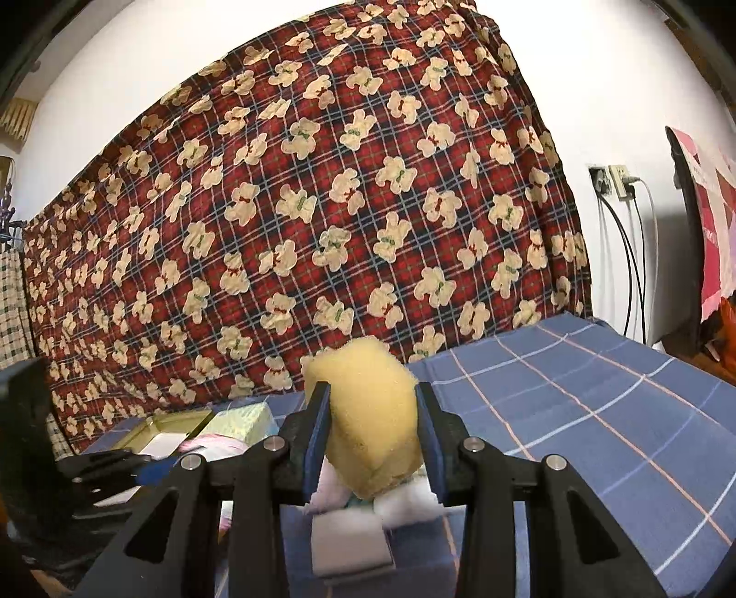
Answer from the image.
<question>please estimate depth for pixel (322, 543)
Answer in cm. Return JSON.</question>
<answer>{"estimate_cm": 15.1}</answer>
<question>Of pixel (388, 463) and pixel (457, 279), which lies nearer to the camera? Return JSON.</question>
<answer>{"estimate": "pixel (388, 463)"}</answer>
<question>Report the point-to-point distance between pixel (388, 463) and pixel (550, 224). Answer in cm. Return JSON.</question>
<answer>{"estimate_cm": 53.2}</answer>
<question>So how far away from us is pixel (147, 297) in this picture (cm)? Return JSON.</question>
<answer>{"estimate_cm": 45.6}</answer>
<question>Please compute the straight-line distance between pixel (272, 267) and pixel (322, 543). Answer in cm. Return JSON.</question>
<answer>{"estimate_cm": 42.4}</answer>
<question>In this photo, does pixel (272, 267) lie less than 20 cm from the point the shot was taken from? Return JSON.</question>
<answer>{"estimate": false}</answer>
